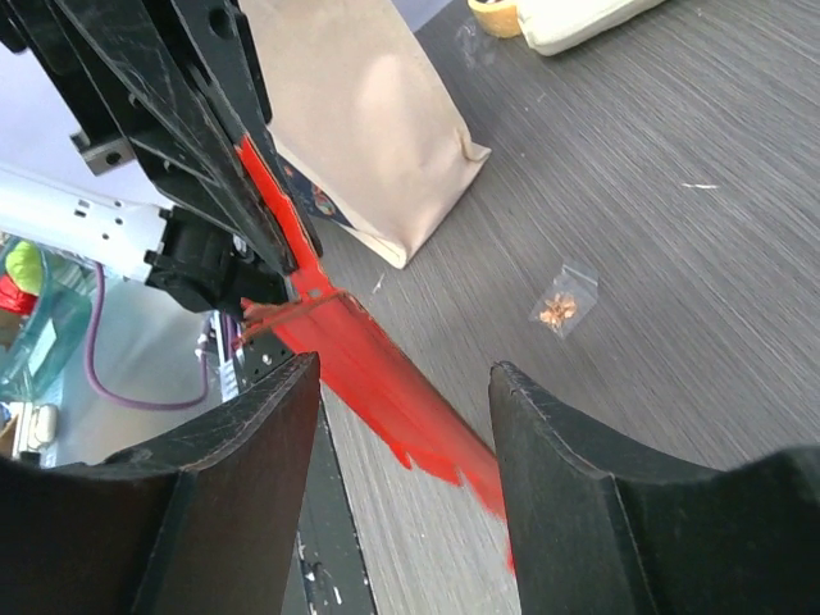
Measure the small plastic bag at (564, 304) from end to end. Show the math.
Actual size ≈ 5.6 cm
Edges: (548, 327), (591, 267)
Apparent size = √((591 - 548)² + (327 - 267)²) = 74 px
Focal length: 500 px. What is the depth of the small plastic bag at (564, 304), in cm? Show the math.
Depth = focal length × actual size / apparent size = 500 × 5.6 / 74 = 37.8 cm
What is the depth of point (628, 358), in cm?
35.5
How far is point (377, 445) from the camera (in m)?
0.438
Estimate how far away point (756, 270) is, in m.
0.332
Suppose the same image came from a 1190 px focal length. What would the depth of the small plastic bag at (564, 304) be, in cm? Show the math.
Depth = focal length × actual size / apparent size = 1190 × 5.6 / 74 = 90.1 cm
